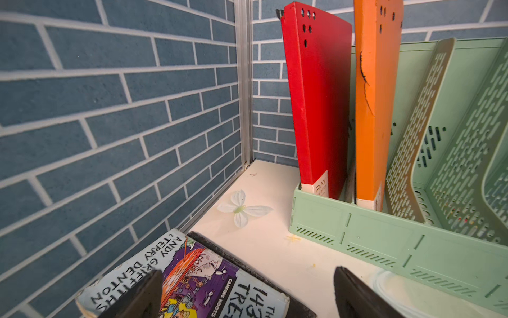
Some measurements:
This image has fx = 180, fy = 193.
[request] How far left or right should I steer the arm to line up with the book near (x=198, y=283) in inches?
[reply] Something like 2.4 inches to the left.
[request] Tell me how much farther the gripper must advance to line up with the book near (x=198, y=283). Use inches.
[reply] Approx. 2.8 inches.
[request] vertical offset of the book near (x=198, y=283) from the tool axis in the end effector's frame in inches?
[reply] The book near (x=198, y=283) is 4.8 inches down.
